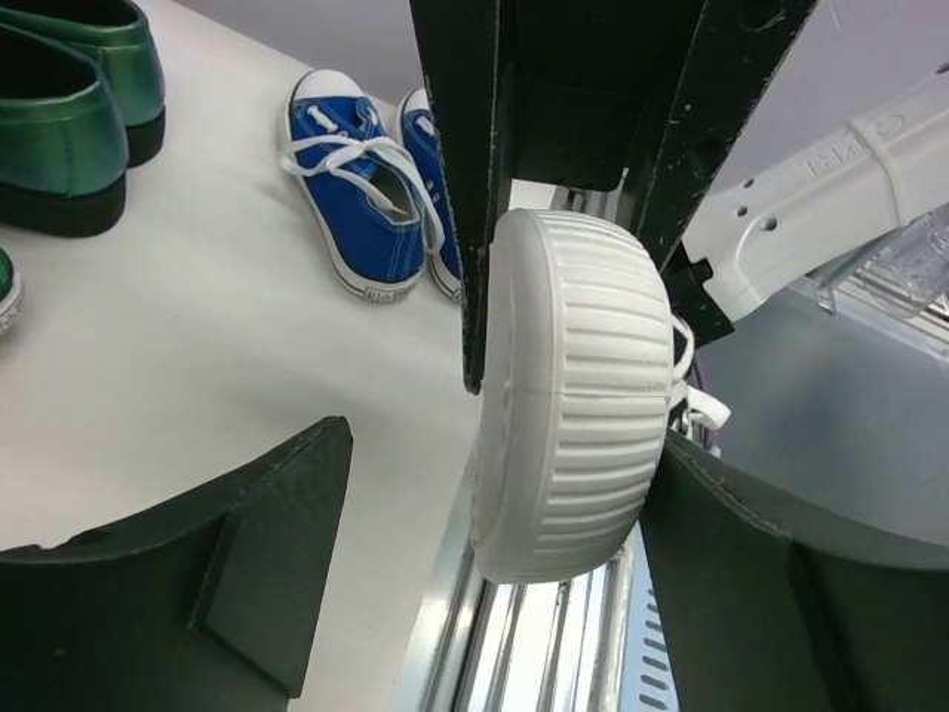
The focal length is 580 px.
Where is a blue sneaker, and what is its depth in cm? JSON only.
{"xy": [361, 181], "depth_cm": 41.4}
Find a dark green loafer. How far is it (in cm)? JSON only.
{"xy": [64, 149], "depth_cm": 34.4}
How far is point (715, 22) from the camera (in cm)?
11.7
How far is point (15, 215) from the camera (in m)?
0.371
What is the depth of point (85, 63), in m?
0.343
